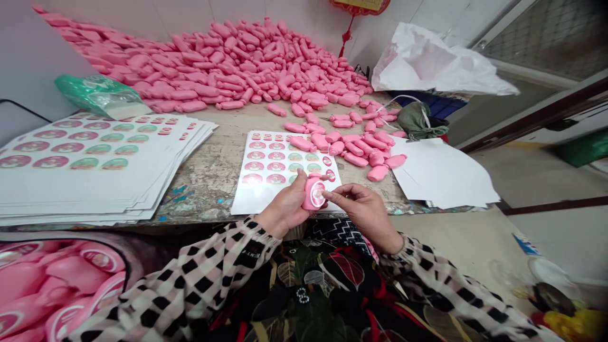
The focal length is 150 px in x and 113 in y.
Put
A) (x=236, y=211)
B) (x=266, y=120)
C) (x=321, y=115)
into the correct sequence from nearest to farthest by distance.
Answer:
(x=236, y=211) < (x=266, y=120) < (x=321, y=115)

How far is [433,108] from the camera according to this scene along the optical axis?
37.78 inches

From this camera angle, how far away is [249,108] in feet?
1.798

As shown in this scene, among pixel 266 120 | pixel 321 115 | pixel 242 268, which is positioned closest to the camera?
pixel 242 268

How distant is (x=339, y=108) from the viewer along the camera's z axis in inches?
26.61

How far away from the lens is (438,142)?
1.834 feet

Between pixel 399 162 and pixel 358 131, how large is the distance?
0.213 metres

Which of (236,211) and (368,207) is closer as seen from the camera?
(368,207)

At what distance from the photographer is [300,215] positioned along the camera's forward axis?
24.0cm

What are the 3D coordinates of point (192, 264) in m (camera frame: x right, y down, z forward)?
(-0.128, 0.140, 0.166)

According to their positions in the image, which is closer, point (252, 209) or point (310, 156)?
point (252, 209)

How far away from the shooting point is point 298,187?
24.6 centimetres

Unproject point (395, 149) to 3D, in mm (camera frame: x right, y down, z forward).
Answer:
(314, -96, 530)

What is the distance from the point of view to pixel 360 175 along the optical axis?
42.6 cm

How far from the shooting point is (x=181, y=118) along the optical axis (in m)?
0.422

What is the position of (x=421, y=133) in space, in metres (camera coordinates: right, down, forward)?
(0.444, -0.187, 0.582)

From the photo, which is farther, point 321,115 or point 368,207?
point 321,115

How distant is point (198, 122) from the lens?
0.426 m

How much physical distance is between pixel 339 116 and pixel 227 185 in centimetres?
51.9

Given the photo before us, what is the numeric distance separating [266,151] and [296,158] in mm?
85

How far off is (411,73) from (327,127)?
28.48 inches

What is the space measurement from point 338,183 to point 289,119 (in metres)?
0.358

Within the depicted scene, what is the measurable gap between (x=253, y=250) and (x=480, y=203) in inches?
23.25
